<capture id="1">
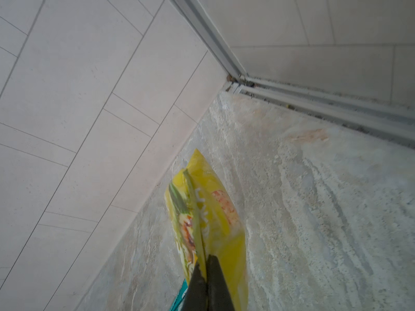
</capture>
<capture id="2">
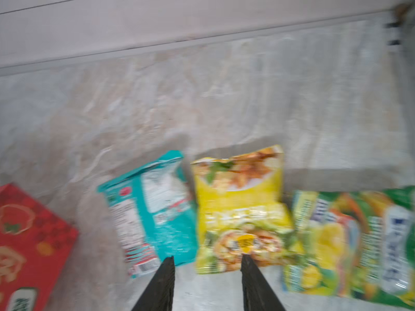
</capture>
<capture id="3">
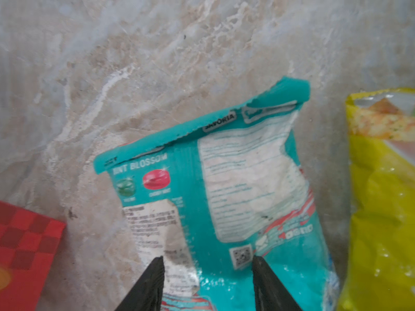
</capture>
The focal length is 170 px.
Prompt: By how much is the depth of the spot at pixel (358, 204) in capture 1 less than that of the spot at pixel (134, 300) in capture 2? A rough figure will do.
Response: 6 centimetres

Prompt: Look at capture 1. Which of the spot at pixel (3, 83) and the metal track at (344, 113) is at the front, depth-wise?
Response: the metal track at (344, 113)

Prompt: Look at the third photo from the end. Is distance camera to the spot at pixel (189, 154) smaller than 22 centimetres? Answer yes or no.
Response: no

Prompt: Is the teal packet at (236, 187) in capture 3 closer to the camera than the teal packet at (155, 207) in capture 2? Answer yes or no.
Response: yes

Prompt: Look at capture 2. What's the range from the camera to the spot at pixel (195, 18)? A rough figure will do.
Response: approx. 30 centimetres

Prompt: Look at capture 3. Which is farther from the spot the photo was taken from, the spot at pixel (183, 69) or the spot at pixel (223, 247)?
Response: the spot at pixel (183, 69)

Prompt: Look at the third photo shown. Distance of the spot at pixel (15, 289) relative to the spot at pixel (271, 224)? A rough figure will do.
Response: approx. 16 centimetres

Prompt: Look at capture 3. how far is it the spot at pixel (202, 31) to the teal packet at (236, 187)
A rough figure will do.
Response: approx. 11 centimetres

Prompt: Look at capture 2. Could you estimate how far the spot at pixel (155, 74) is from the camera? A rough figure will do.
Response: approx. 32 centimetres

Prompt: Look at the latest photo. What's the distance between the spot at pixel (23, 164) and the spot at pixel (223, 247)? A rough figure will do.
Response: approx. 20 centimetres

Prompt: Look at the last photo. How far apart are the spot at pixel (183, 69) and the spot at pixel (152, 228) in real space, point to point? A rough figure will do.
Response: approx. 11 centimetres

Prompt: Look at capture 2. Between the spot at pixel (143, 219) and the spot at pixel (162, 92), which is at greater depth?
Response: the spot at pixel (162, 92)

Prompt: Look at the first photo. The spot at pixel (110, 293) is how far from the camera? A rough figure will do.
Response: approx. 44 centimetres

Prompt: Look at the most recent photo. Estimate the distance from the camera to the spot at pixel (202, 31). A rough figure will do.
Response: approx. 13 centimetres

